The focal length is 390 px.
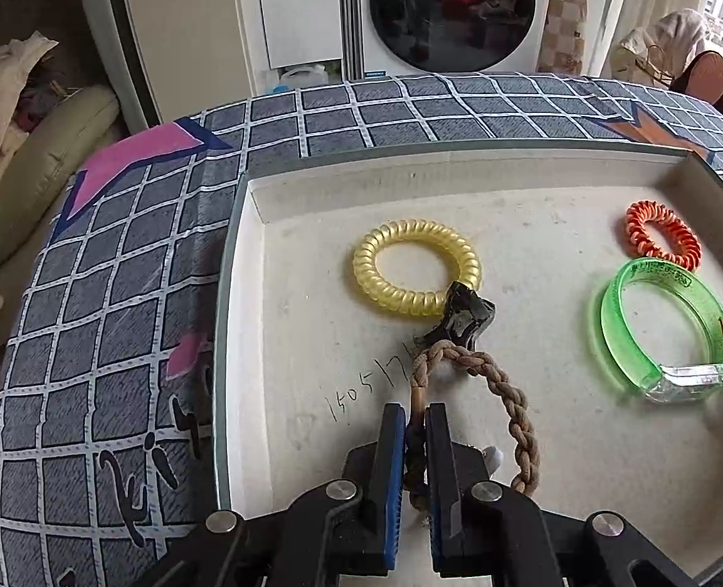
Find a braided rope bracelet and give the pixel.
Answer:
(500, 383)

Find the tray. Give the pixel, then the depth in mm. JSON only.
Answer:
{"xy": [559, 243], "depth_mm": 177}

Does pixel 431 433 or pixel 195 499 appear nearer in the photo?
pixel 431 433

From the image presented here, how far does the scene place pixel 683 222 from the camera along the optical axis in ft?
0.552

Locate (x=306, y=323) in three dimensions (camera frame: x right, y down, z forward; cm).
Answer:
(-2.3, 1.2, 16.2)

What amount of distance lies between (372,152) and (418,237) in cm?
5.0

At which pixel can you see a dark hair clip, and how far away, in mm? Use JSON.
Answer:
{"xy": [464, 316], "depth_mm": 141}

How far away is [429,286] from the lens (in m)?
0.165

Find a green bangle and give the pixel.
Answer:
(656,326)

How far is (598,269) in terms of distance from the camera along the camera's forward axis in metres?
0.165

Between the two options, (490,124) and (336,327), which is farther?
(490,124)

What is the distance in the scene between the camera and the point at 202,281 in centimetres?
18.5

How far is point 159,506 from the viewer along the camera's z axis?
0.121 m

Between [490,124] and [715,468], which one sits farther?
[490,124]

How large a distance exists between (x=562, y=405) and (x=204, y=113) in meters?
0.346

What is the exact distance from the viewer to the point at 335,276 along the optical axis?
0.576ft

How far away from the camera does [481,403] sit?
0.133 metres

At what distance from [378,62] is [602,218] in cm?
107.2

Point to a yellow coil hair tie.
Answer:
(415, 268)

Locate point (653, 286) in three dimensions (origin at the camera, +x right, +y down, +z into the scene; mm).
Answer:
(145, -6, 155)

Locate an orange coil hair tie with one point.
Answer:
[663, 229]

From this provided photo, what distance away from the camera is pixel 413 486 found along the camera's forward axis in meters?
0.109

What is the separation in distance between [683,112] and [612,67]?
66.5cm
